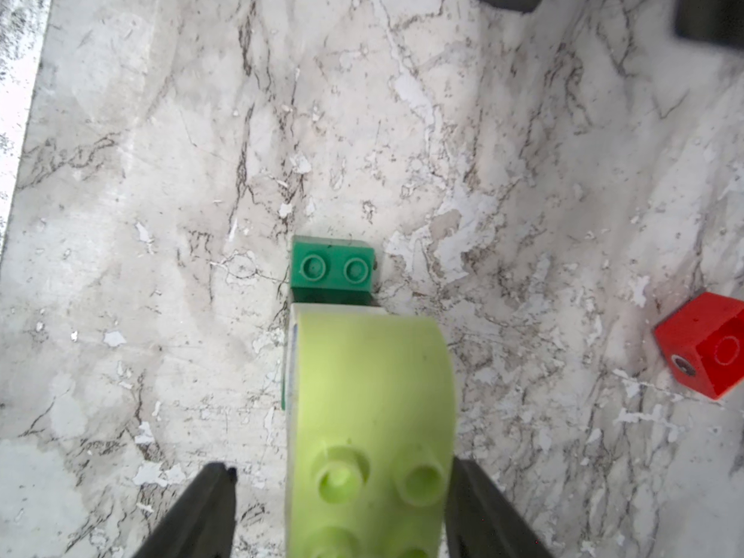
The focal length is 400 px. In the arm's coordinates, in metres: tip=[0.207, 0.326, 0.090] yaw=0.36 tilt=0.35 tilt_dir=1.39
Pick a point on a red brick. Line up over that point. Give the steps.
Red brick: at (712, 344)
Going straight down, the gripper lands at: (332, 489)
Error right in the picture ≈ 0.186 m
Error up in the picture ≈ 0.002 m
Picture right, in the arm's axes = (cos(yaw), sin(yaw)) = (cos(0.36), sin(0.36)) = (0.936, 0.352)
Picture up, in the arm's axes = (-sin(yaw), cos(yaw)) = (-0.352, 0.936)
Move = error right × picture right + error up × picture up = 0.186 × (0.936, 0.352) + 0.002 × (-0.352, 0.936) = (0.173, 0.067) m
Goal = tip + move = (0.207, 0.326) + (0.173, 0.067) = (0.380, 0.393) m
Length of the move = √(0.173² + 0.067²) = 0.186 m
Already lined up (within 0.02 m)? 0.186 ≥ 0.02, so no
